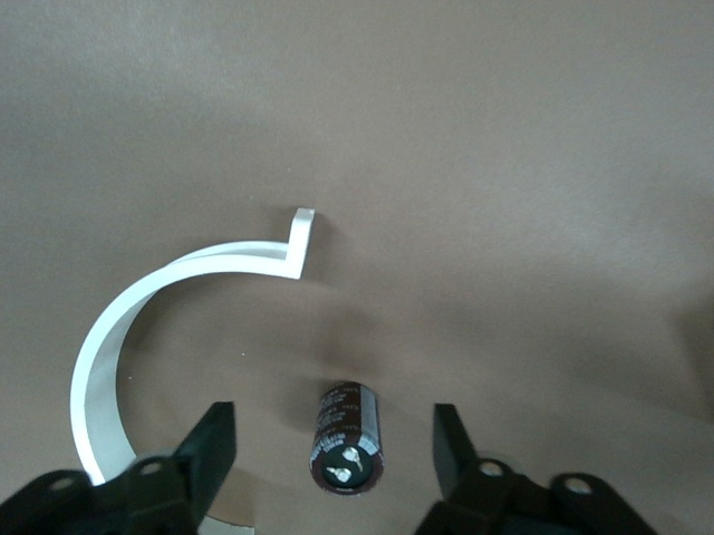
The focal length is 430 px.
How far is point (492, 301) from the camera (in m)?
0.201
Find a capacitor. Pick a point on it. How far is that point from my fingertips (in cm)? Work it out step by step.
Where the fingertips would meet: pixel (333, 435), depth: about 16.4 cm
Capacitor: pixel (346, 438), depth: about 16.7 cm
Forward = object depth - fingertip depth = 16.7 - 16.4 = 0.3 cm
Right of the fingertips: about 0.5 cm
Down from the fingertips: about 0.2 cm
Straight-line distance = sqrt(forward^2 + right^2 + down^2) = sqrt(0.3^2 + 0.5^2 + 0.2^2) = 0.6 cm
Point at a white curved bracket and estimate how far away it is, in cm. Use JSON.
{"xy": [102, 348], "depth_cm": 18.5}
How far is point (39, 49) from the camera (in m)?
0.178
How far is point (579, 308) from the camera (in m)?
0.202
